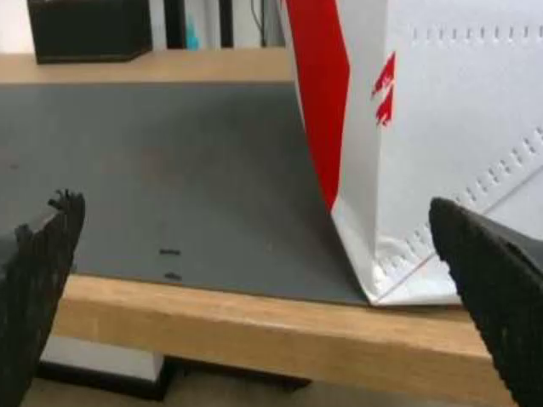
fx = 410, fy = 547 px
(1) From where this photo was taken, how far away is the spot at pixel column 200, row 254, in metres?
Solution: 0.277 metres
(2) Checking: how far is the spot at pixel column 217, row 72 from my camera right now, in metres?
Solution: 0.654 metres
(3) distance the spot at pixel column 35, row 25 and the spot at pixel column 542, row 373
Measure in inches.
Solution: 34.9 inches
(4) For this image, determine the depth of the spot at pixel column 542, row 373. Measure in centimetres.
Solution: 9.1 centimetres
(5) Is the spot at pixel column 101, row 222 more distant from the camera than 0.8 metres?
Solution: No
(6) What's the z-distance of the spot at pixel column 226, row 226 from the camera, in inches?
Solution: 11.9 inches
